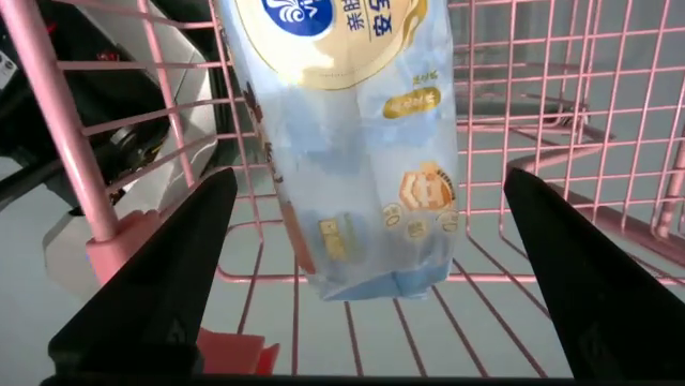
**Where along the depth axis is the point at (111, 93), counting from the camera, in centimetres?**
Roughly 62.0 cm.

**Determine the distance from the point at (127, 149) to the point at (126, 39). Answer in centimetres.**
21.3 cm

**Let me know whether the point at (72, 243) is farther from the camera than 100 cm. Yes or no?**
no

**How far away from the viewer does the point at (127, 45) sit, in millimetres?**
About 584 mm from the camera.

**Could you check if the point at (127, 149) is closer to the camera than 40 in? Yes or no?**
yes

